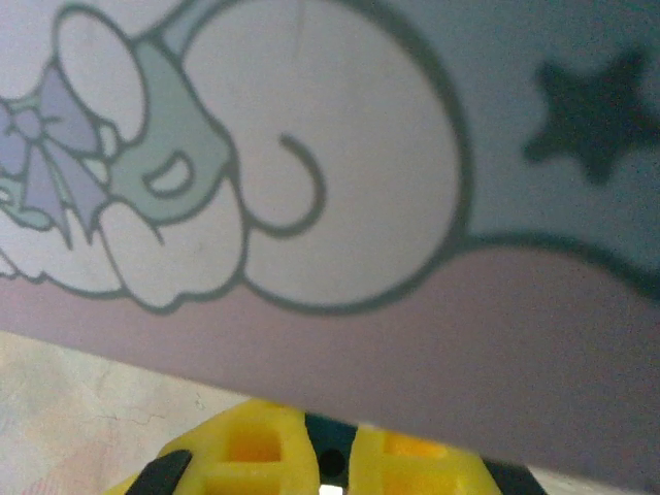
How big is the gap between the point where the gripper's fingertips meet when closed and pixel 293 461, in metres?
0.034

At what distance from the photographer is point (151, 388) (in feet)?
0.667

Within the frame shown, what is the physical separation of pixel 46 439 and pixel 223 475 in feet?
1.154

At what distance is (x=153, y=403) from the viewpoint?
20.8cm

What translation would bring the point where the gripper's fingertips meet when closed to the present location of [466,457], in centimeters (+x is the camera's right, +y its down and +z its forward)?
(1.9, -0.5, -3.4)

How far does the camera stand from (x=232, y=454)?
66 millimetres

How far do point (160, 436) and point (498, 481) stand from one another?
21.2 cm

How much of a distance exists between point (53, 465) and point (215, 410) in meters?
0.261

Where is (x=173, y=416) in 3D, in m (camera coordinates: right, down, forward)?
(-0.076, 0.084, 0.203)

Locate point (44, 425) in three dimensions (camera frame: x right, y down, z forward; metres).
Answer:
(-0.214, 0.135, 0.307)

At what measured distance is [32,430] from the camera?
328mm

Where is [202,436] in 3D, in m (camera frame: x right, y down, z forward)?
(-0.020, 0.031, 0.066)

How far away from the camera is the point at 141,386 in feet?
0.680

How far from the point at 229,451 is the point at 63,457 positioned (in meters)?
0.341

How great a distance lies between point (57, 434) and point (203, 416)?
0.636ft

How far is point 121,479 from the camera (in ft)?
0.892

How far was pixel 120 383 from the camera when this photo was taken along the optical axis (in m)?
0.218

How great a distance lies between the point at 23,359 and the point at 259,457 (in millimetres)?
286

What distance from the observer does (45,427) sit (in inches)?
12.12

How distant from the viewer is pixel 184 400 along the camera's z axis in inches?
7.54
